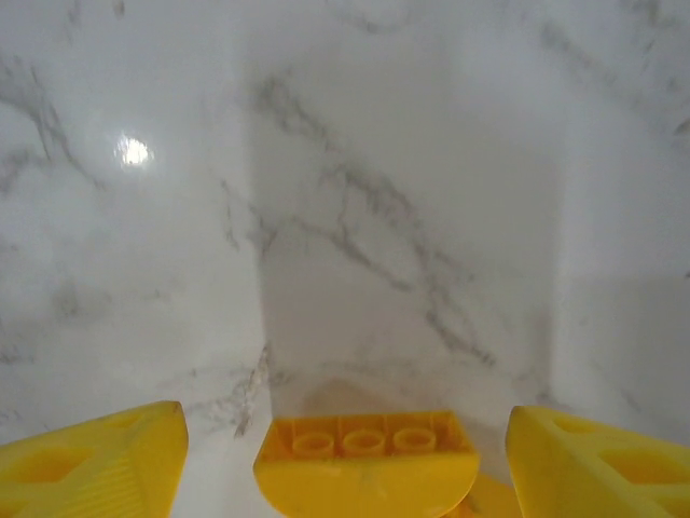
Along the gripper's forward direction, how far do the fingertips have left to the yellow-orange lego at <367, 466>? 0.6 inches.
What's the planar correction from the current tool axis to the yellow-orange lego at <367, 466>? Right 0.2 inches, then down 1.2 inches.
